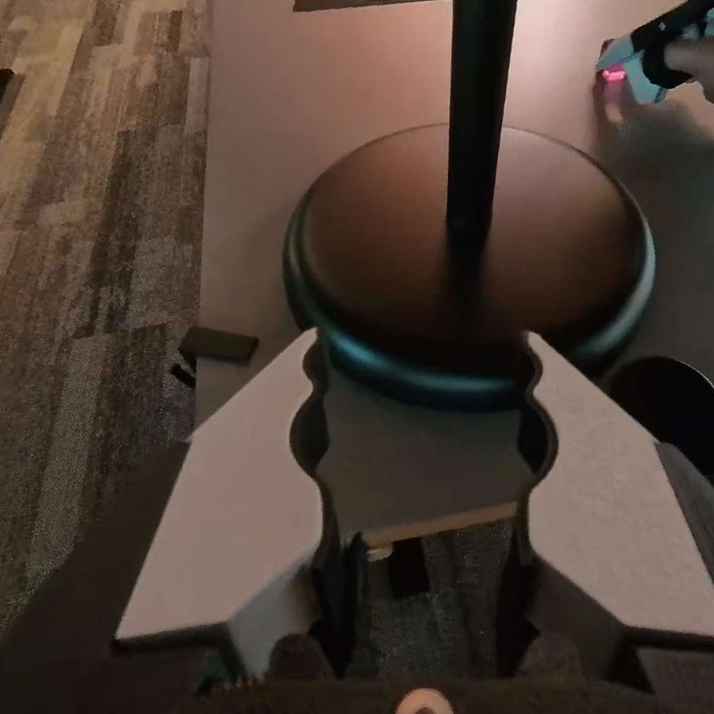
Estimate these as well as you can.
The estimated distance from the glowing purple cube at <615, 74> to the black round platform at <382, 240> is 32.0 cm.
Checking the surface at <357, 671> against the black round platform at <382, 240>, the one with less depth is the black round platform at <382, 240>.
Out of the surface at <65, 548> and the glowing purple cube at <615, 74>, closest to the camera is the glowing purple cube at <615, 74>.
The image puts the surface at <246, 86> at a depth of 49.9 cm.
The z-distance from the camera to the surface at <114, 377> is 140.3 cm.
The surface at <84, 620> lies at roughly 6.7 cm from the camera.
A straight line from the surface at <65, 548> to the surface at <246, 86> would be 106.2 cm long.
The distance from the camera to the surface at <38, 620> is 6.8 cm.
